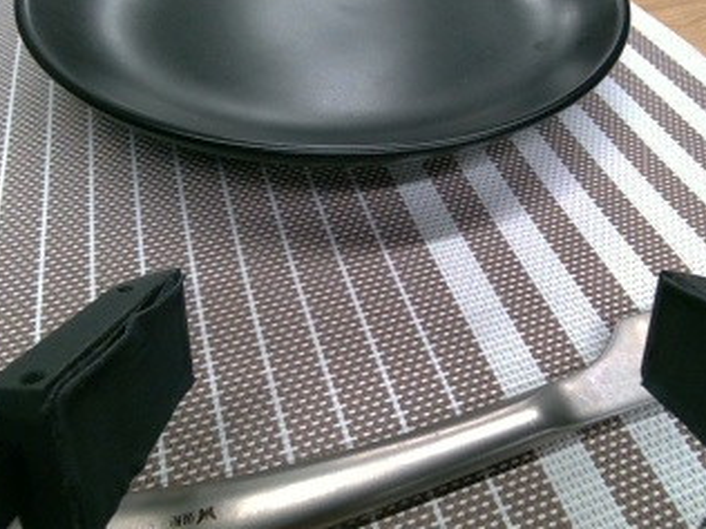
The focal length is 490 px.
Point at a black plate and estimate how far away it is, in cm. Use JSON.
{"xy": [262, 77], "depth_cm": 16.8}
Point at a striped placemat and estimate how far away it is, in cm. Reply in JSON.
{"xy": [409, 289], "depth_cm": 12.9}
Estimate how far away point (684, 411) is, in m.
0.081
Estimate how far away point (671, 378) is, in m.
0.083
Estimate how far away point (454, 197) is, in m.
0.149
